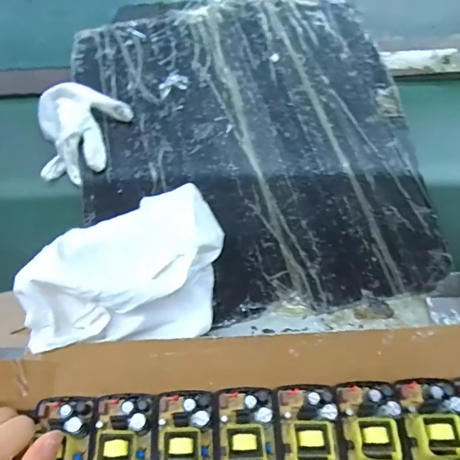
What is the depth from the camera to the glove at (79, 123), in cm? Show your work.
Opposite edges: (80, 84), (80, 186)
Actual size parallel to the image plane ≈ 11.9 cm
Apparent size = 186 − 84 = 102 px
Focal length ≈ 430 px
Depth = focal length × actual size ÷ apparent size = 430 × 11.9 ÷ 102 = 50.2 cm
